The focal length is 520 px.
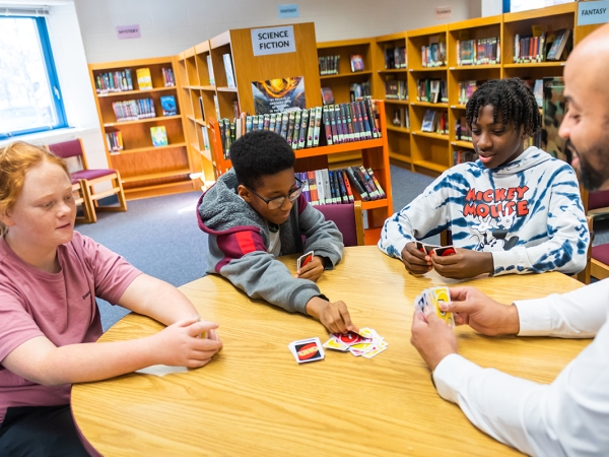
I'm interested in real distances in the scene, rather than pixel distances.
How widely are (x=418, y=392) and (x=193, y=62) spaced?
22.3 feet

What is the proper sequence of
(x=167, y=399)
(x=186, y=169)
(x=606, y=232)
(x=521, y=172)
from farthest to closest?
1. (x=186, y=169)
2. (x=606, y=232)
3. (x=521, y=172)
4. (x=167, y=399)

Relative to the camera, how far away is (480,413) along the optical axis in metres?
0.97

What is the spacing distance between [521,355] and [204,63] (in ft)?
19.6

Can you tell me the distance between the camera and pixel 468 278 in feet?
5.61

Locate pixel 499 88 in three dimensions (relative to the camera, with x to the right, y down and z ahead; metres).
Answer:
(0.76, -0.55, 2.00)

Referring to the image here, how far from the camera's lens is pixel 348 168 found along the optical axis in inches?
156

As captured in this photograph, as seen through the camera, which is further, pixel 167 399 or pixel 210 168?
pixel 210 168

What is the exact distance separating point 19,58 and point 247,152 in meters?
6.67

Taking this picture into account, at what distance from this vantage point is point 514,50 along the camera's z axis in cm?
577

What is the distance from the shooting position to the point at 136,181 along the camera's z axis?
810 cm

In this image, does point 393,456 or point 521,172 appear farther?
point 521,172

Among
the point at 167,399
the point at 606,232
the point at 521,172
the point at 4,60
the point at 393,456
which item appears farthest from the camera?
the point at 4,60

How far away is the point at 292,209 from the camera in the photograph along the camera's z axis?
2.19 metres

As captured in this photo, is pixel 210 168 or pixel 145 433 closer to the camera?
pixel 145 433

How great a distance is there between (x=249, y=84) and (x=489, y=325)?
10.2 ft

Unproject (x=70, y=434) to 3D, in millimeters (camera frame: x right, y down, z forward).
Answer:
(-601, 530, 1396)

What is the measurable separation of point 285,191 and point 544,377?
109 centimetres

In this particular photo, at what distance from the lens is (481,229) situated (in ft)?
6.70

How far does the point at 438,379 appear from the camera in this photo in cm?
109

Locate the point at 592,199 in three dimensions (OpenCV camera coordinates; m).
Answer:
(2.10, -0.21, 3.68)

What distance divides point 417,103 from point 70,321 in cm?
682

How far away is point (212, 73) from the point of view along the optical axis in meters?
5.42
